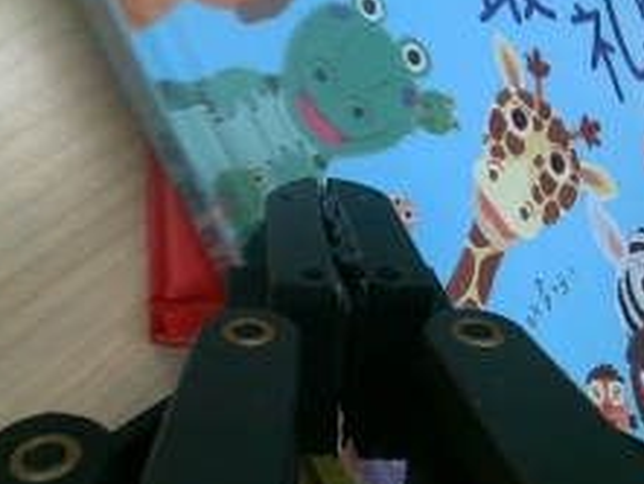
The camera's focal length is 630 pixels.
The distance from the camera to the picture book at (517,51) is 172 millimeters.
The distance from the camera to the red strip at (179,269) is 111 millimeters.
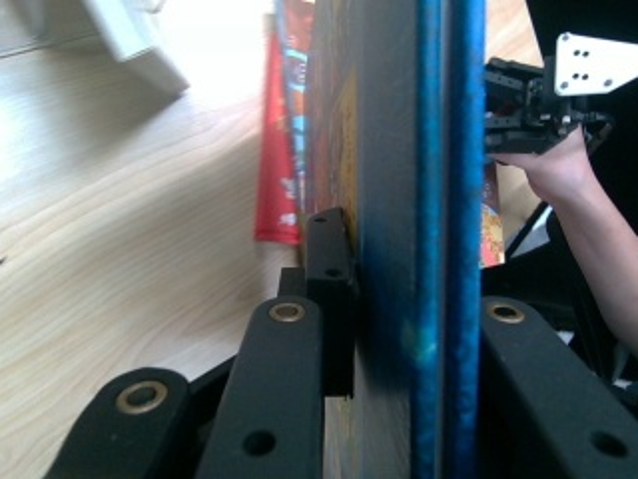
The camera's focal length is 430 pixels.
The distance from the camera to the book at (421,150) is 56 millimeters.
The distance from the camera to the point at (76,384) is 277 millimeters.
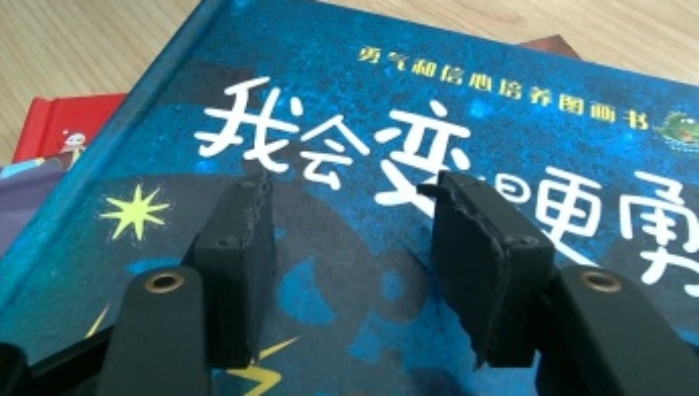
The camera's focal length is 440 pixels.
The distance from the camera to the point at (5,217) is 119 millimeters.
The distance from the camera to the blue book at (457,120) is 135 millimeters.
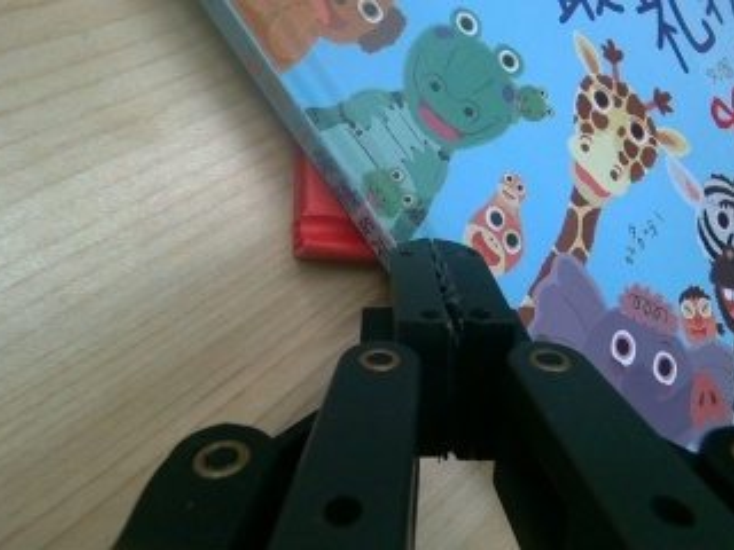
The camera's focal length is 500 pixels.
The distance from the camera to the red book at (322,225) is 110 millimeters.
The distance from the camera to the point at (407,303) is 83 millimeters.
